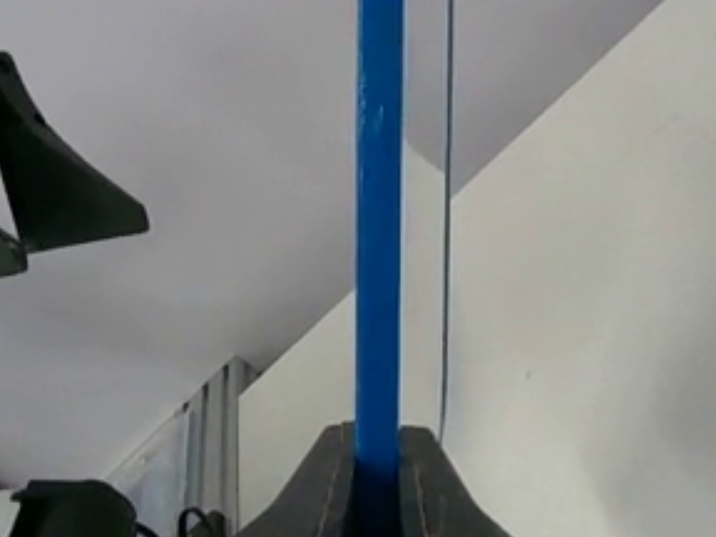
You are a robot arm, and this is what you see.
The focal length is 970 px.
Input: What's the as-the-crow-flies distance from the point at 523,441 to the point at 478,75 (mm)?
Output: 384 mm
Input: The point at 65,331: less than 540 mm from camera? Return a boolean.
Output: false
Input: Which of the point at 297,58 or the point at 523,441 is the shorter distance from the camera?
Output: the point at 523,441
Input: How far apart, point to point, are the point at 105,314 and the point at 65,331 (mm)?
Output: 42 mm
